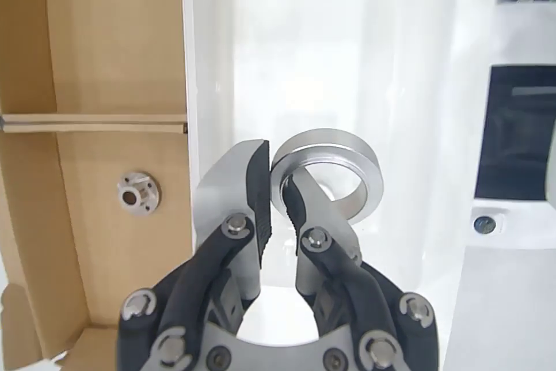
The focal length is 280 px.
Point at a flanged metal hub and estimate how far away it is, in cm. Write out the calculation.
Position in the image: (137, 193)
Edge pixels: (117, 193), (160, 193)
Size in the image = 160 - 117 = 43 px
Physical size ≈ 4.8 cm
Depth = focal length · physical size / size in the image = 280 · 4.8 / 43 = 31.3 cm
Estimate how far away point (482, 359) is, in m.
1.025
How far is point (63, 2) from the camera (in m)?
0.302
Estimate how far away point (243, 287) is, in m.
0.094
